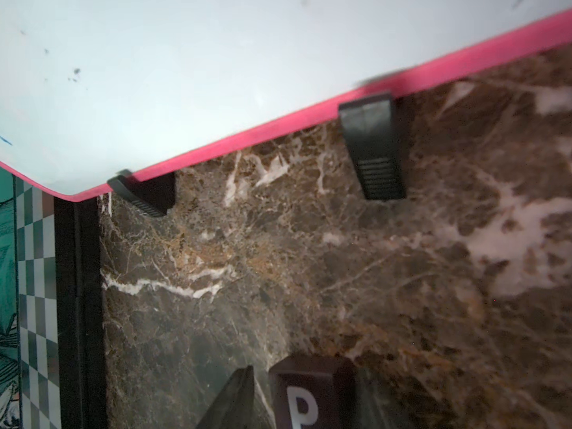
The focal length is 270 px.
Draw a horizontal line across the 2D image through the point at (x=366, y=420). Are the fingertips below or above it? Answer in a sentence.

The fingertips appear above the point at (x=366, y=420) in the 2D image.

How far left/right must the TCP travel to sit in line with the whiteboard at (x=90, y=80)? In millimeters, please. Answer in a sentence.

In the left-right direction, the whiteboard at (x=90, y=80) is displaced from the claw by 78mm left.

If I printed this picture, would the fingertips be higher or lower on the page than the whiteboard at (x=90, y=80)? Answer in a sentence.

The fingertips are lower in the picture.

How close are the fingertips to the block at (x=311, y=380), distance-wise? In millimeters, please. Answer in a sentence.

The straight-line distance between the gripper tips and the block at (x=311, y=380) is 4mm.

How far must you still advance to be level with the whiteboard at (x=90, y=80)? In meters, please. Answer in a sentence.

For the fingertips to be even with the whiteboard at (x=90, y=80), the arm must advance 0.04m.

